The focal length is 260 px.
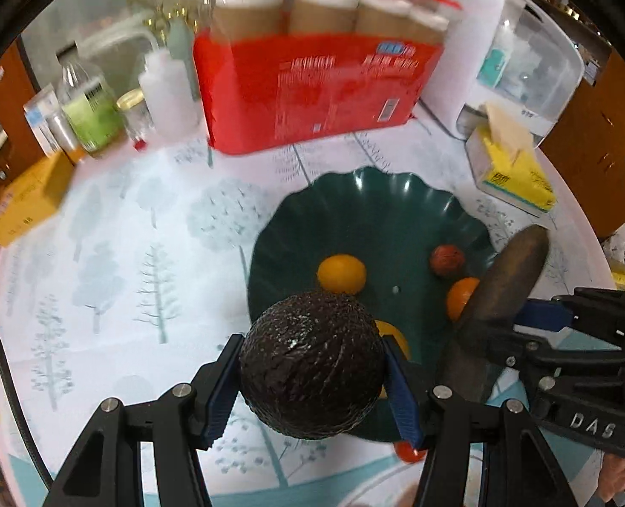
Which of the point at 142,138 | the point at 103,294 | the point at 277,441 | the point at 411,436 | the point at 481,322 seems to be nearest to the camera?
the point at 411,436

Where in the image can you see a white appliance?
(528, 71)

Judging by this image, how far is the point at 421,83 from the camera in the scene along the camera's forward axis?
26.4cm

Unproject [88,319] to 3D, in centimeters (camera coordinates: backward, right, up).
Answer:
(-17.8, -21.7, -5.8)

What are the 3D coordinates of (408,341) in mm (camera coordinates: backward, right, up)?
(-191, 77, -69)

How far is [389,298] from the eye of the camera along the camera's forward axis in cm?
20.6

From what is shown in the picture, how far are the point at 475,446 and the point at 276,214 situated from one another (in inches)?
10.87

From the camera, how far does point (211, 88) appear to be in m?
0.192

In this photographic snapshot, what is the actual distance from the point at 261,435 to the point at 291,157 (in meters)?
0.276

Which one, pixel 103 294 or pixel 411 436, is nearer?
pixel 411 436

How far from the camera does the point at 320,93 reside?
0.762 ft

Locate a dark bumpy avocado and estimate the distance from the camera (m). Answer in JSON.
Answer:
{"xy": [312, 364], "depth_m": 0.074}

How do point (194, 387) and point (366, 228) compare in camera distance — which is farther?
point (366, 228)

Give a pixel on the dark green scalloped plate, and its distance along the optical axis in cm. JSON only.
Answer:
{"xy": [374, 215], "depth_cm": 24.3}

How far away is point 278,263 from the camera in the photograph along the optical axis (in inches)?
7.89

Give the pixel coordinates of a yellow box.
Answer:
(25,203)

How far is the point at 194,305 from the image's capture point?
0.197 m

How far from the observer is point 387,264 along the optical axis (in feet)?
0.724

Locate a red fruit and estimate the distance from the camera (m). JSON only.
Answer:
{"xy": [447, 260], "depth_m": 0.204}

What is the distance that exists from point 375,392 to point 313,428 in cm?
2.7

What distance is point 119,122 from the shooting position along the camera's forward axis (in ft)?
0.875

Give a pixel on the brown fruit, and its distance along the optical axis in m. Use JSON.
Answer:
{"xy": [502, 300], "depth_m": 0.116}
